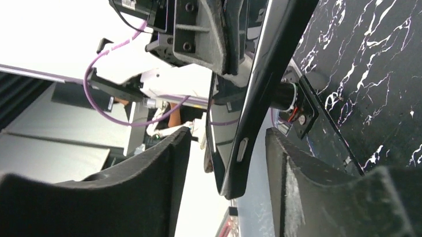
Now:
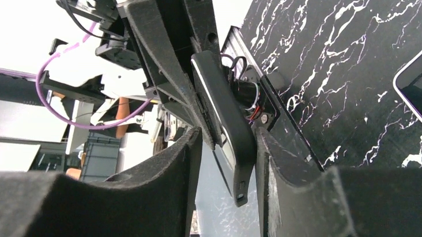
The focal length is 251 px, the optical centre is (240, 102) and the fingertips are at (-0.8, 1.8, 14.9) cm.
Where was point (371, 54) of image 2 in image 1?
[417, 38]
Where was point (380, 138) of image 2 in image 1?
out of view
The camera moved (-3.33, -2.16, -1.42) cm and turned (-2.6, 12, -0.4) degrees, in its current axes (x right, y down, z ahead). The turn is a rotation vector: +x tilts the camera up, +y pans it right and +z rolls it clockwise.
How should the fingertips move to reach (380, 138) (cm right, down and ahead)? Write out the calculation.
Same point in image 1: out of view, so can't triangulate
Depth by eye ≈ 29.4 cm
Right of the camera ≈ 16.6 cm
Down from the camera ≈ 4.3 cm
Offset = (right, down, depth) - fingertips = (16.6, 4.3, 29.4) - (-0.8, 1.8, 14.9) = (17.4, 2.5, 14.5) cm
Between the fingers? no
